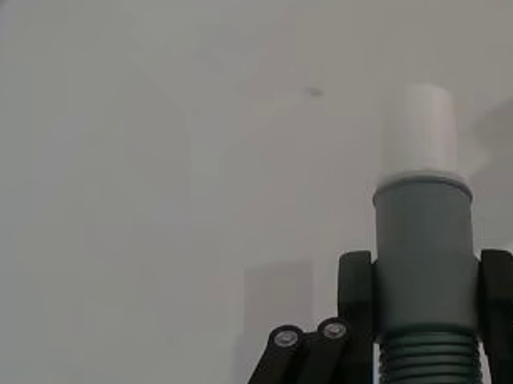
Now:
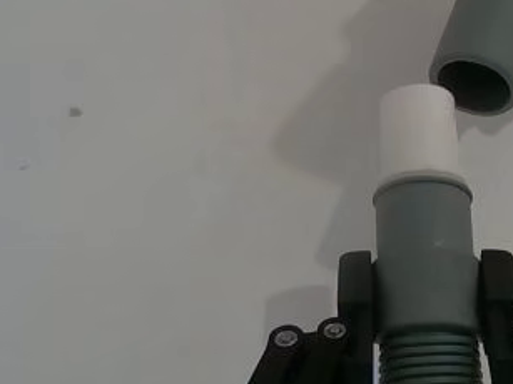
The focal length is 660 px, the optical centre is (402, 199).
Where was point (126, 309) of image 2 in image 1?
hidden
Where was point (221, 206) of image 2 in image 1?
hidden
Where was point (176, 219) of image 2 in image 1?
hidden
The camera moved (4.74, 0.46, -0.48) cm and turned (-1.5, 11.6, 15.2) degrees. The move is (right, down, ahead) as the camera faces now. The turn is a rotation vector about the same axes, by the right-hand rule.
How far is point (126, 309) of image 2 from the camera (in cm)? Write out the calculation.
Same point in image 1: hidden, so can't triangulate
Estimated depth ≈ 24.7 cm
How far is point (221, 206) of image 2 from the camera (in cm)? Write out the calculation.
Same point in image 1: hidden, so can't triangulate
Estimated depth ≈ 26.8 cm
